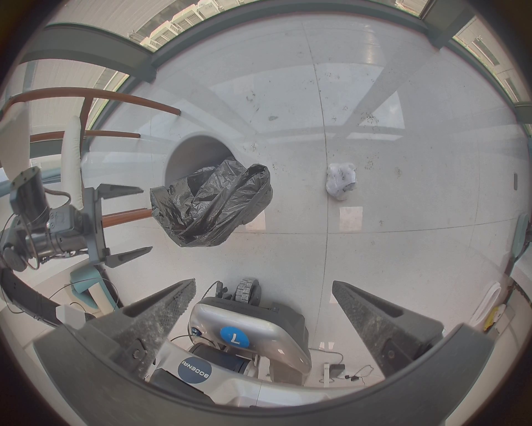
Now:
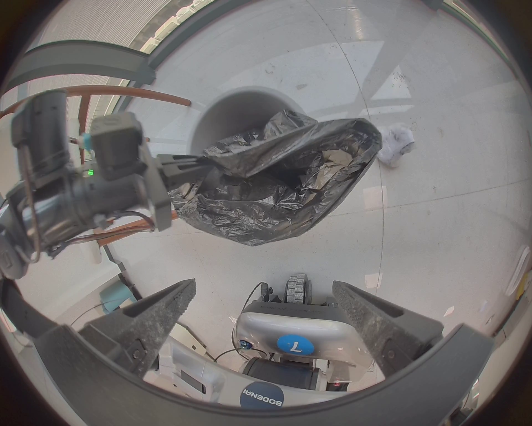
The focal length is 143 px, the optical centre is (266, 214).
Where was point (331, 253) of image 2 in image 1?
[279, 264]
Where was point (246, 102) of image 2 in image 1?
[209, 141]
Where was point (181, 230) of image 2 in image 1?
[154, 225]
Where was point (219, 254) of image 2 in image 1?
[186, 251]
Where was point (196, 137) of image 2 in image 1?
[171, 160]
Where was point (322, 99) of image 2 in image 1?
[288, 132]
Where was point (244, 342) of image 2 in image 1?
[195, 329]
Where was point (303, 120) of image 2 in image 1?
[239, 168]
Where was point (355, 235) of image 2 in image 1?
[300, 252]
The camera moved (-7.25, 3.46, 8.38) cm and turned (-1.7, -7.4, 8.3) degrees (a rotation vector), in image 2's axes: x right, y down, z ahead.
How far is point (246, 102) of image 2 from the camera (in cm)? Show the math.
In image 1: (209, 141)
Lens distortion: too large to triangulate
Depth ≈ 19.1 cm
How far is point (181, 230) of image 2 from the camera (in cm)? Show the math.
In image 1: (154, 225)
Lens distortion: too large to triangulate
Depth ≈ 67.7 cm
